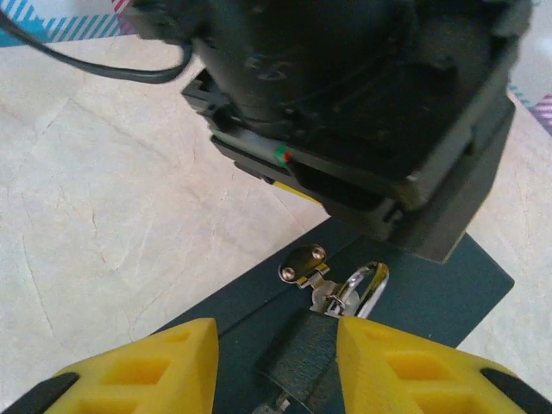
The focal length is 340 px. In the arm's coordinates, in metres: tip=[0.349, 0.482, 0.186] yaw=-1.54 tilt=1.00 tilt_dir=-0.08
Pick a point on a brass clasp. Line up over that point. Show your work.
Brass clasp: at (304, 263)
Spot straight below the gripper: (261, 354)
Offset right in the picture ≈ 0.018 m
Offset up in the picture ≈ 0.035 m
Picture right, in the arm's axes = (cos(yaw), sin(yaw)) = (cos(-1.54), sin(-1.54)) = (0.031, -1.000)
Picture up, in the arm's axes = (-sin(yaw), cos(yaw)) = (1.000, 0.031)
Move = offset right × picture right + offset up × picture up = 0.018 × (0.031, -1.000) + 0.035 × (1.000, 0.031) = (0.036, -0.017) m
New position = tip + move = (0.349, 0.482) + (0.036, -0.017) = (0.385, 0.465) m
Distance to move = √(0.036² + (-0.017)²) = 0.040 m
Lined up before moving (within 0.02 m)? 0.040 ≥ 0.02, so no
